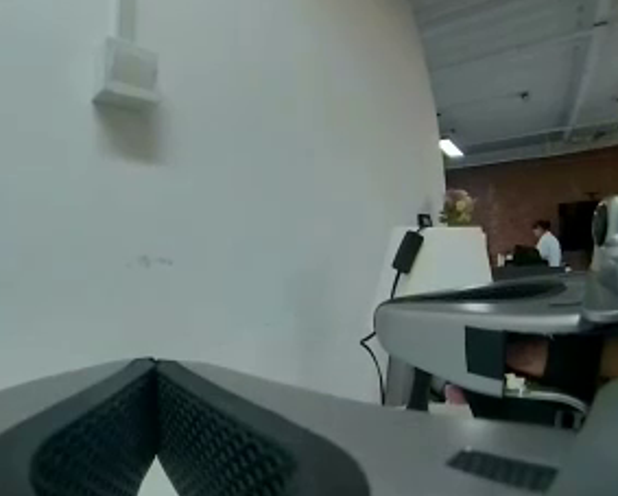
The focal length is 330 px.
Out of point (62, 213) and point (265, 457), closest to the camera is point (265, 457).
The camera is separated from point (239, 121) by 57.5 cm.
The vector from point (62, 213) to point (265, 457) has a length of 37.8 cm.
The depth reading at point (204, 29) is 50.0 cm.
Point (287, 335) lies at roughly 71.4 cm from the camera.
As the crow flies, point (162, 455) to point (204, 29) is 62.7 cm.
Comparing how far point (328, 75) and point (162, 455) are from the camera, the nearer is point (162, 455).
